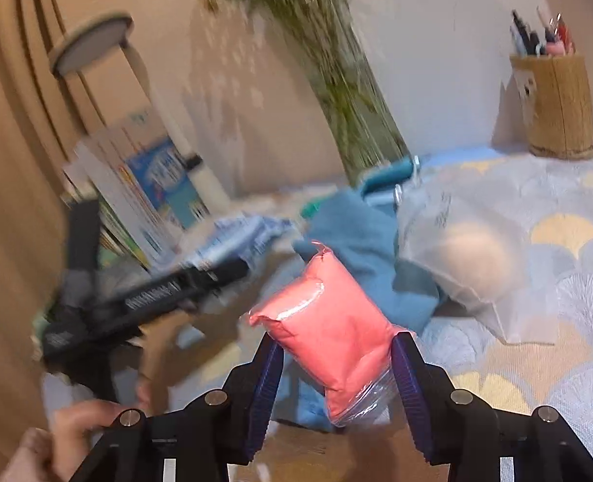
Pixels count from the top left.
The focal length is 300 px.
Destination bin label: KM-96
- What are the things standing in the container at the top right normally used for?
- Writing or drawing.
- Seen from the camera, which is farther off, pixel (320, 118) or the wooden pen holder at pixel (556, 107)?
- Probably pixel (320, 118).
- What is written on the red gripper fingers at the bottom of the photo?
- The gripper fingers are black, not red.
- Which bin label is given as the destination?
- The destination bin label is KM-96.
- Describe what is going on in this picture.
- Black gripper fingers are around a soft, brightly colored packet in clear plastic, above a table with a patterned cloth. Behind it are some blue fabric, a clear bag with a pale round item, green stems, books and a container of pens. A person's hand and a blurry black device can be seen on the left.
